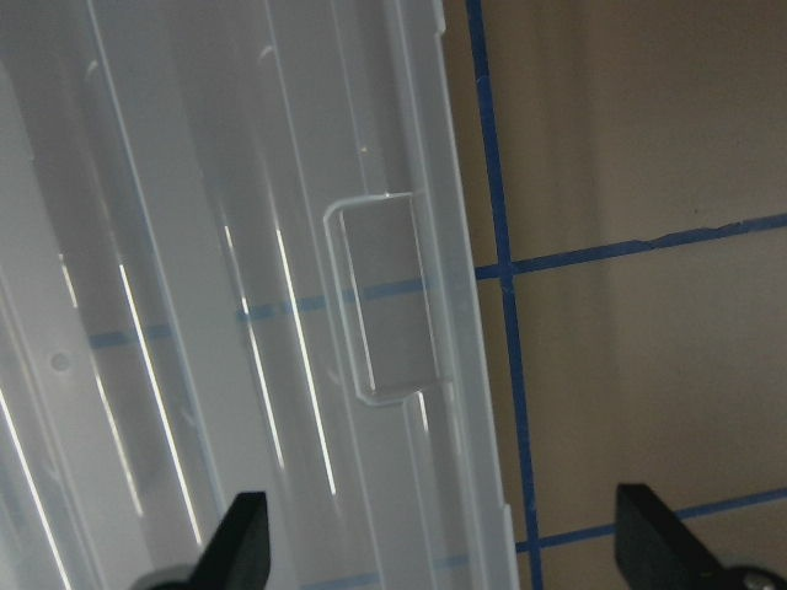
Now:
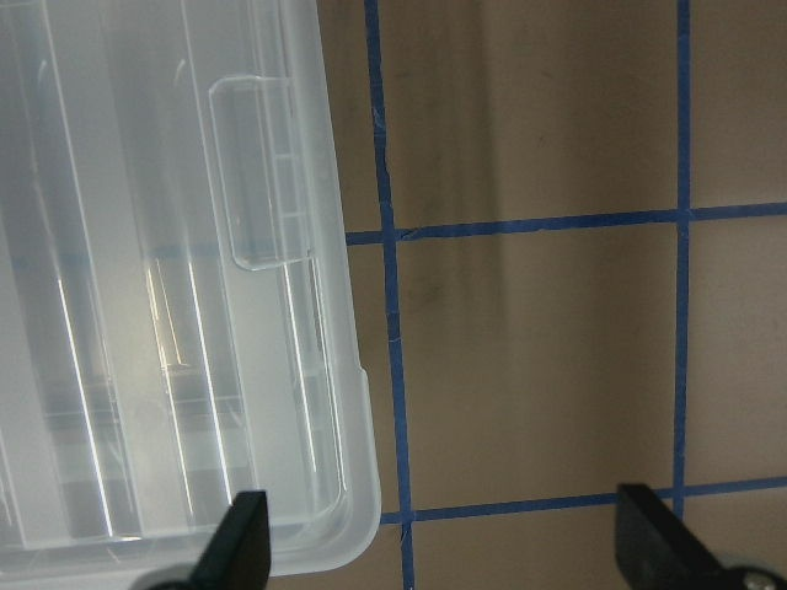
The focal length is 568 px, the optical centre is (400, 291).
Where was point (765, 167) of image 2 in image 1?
[588, 210]
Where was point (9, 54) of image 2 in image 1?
out of view
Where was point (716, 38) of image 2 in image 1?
[518, 76]
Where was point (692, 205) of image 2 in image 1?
[514, 258]
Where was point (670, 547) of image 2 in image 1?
on the gripper
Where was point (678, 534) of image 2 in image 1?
on the gripper
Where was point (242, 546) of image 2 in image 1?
on the gripper
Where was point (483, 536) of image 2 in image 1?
out of view
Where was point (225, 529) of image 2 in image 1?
on the gripper
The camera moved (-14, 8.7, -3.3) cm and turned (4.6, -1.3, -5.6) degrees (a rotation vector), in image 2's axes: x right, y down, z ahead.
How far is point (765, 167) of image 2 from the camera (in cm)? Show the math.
Match in image 1: (588, 210)
Lens distortion: small
With the camera's turn undone = (588, 210) rotated by (-4.6, 1.3, 5.6) degrees = (606, 275)
Parallax in x = 606 − 765 = -159 px
Pixels from centre = 606 − 400 = 206 px
Depth = (focal length × move right − pixels from centre × move ahead) / parallax = (568 × (-14) − 206 × (-3.3)) / (-159) = (-7952 − (-679.8)) / (-159) = -7272.2 / (-159) = 45.7 cm
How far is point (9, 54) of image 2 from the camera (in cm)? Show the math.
Match in image 1: out of view, so can't triangulate
Depth ≈ 40.0 cm
